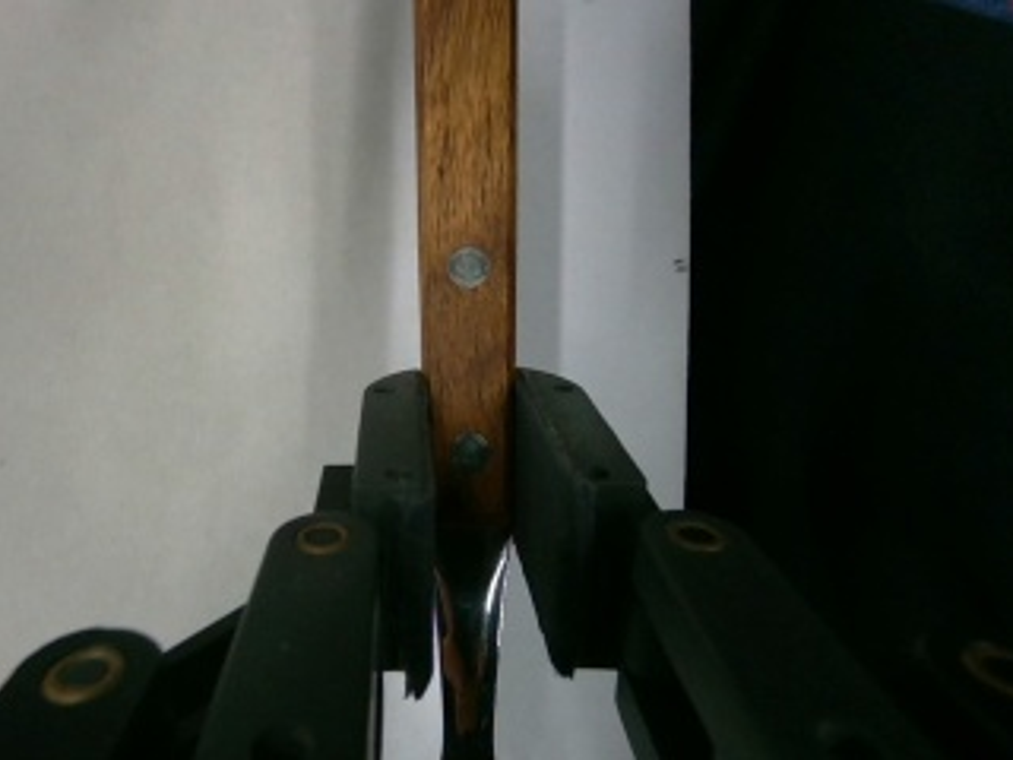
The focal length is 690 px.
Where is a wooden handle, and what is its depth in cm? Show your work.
Position in the image: (473, 185)
Endpoints: (422, 262), (514, 262)
Span in the image = 514 - 422 = 92 px
Physical span: about 1.1 cm
Distance = focal length * physical span / span in the image = 690 * 1.1 / 92 = 8.3 cm
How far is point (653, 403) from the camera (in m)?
0.14
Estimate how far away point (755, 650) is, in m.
0.05
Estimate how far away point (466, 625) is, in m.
0.09
